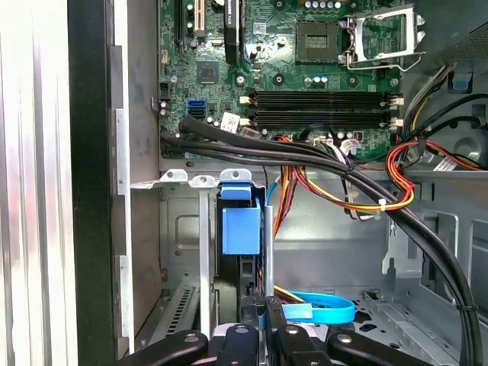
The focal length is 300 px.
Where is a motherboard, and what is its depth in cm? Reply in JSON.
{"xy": [255, 69], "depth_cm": 30.1}
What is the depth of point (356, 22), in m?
0.30
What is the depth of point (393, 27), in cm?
30.0
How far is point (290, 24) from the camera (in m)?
0.30
